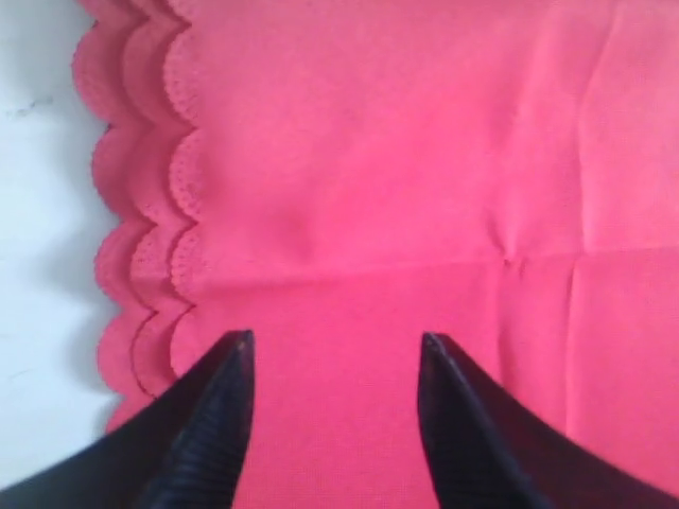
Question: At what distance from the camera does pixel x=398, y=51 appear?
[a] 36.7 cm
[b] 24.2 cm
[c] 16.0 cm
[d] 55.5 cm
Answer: [b] 24.2 cm

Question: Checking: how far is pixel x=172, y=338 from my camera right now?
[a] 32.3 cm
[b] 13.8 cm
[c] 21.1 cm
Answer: [c] 21.1 cm

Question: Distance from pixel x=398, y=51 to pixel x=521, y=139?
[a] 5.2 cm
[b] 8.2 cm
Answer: [b] 8.2 cm

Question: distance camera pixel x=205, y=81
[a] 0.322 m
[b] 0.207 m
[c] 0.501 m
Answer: [b] 0.207 m

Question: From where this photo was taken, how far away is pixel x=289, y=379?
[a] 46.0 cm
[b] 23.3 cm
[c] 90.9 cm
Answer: [b] 23.3 cm

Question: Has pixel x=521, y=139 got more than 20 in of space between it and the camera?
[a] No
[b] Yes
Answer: [a] No

